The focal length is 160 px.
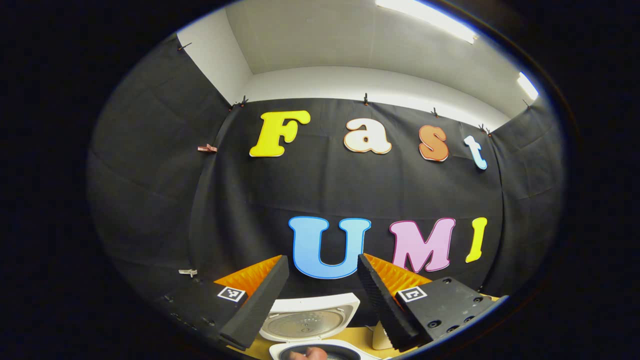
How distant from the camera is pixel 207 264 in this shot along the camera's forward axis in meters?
0.532

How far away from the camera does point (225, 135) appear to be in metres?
0.792

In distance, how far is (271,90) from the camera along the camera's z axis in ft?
3.116

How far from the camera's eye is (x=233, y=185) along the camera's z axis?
0.685m

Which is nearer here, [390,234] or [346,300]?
[346,300]

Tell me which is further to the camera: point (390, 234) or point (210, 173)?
point (210, 173)

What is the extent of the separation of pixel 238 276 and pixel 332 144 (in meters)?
0.708

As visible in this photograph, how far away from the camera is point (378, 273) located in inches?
3.91

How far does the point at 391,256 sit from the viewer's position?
538 millimetres

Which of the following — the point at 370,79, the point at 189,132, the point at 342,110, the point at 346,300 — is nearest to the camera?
the point at 346,300

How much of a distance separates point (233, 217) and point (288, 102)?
2.600 ft

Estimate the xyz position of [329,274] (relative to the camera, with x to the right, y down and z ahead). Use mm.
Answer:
(35, 408, 532)

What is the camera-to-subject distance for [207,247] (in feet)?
1.860

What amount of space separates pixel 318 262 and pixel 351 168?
18.23 inches

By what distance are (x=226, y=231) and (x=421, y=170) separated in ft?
3.134

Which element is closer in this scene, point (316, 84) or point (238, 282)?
point (238, 282)

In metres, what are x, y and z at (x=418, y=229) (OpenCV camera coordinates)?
(0.410, 0.221, 0.559)

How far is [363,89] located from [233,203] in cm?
108.5

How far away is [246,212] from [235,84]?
1.145 m

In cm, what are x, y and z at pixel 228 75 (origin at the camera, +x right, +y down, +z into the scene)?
(-70.9, -93.3, 80.1)

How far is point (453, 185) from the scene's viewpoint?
598mm

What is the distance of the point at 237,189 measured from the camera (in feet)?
2.230

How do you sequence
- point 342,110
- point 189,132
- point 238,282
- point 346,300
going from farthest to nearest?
point 342,110, point 189,132, point 346,300, point 238,282
